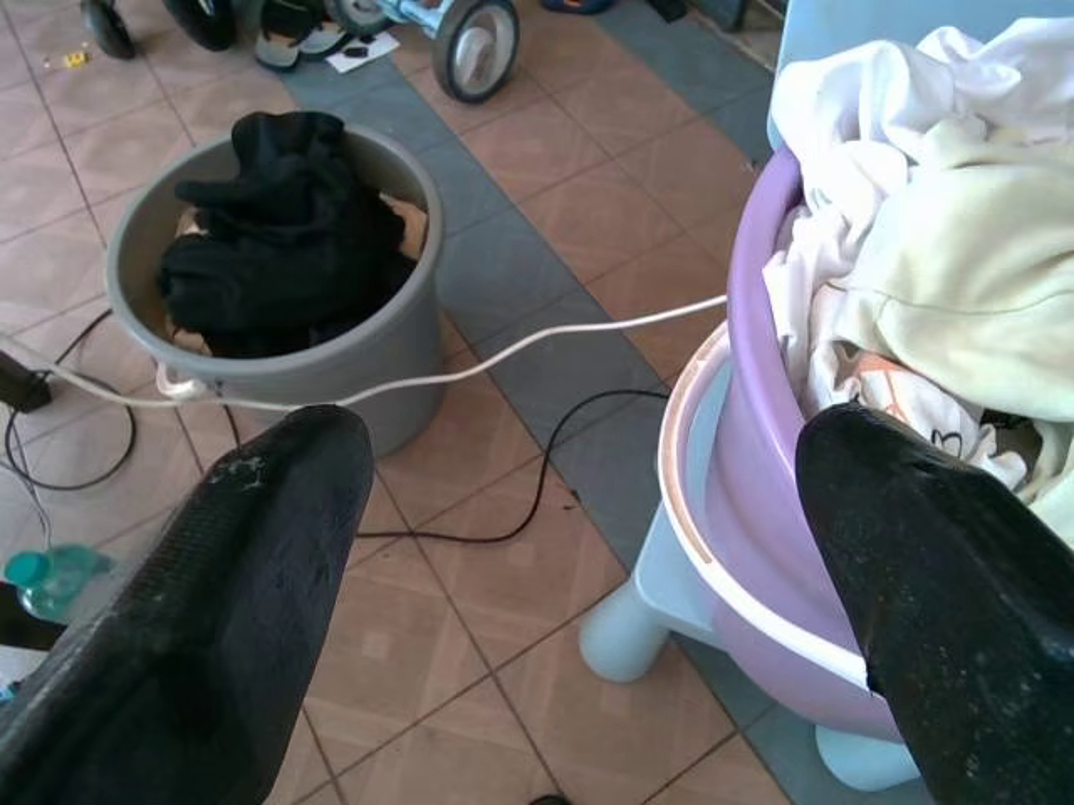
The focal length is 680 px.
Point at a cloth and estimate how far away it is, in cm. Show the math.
Position in the image: (296, 259)
Edge pixels: (166, 302), (361, 184)
Size in the image = sqrt((361 - 166)^2 + (302 - 184)^2) = 228 px
Physical size: about 20.5 cm
Distance = focal length * physical size / size in the image = 680 * 20.5 / 228 = 61.1 cm
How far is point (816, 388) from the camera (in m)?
0.23
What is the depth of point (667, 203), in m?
1.05
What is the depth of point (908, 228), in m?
0.23
